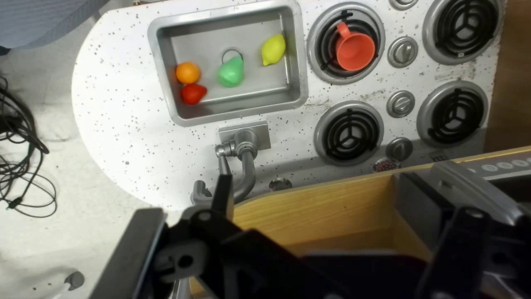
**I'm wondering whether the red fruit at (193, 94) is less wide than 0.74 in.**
No

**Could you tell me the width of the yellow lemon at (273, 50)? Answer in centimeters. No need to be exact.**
4 cm

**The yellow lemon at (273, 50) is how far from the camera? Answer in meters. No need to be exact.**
0.53 m

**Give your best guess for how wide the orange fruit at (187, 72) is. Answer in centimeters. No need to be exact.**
4 cm

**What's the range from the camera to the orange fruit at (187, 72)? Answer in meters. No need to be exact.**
0.54 m

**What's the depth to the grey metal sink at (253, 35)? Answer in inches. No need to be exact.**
22 in

